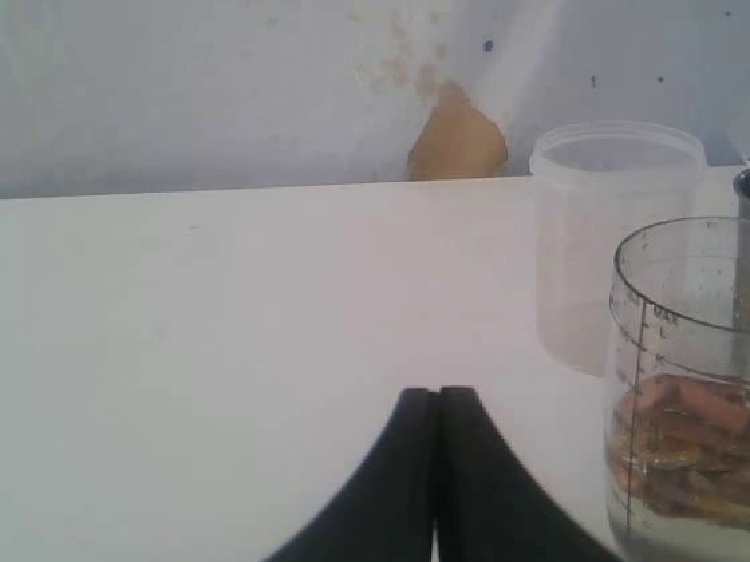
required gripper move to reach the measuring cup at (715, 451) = right 10.6 cm / down 8.6 cm / forward 10.5 cm
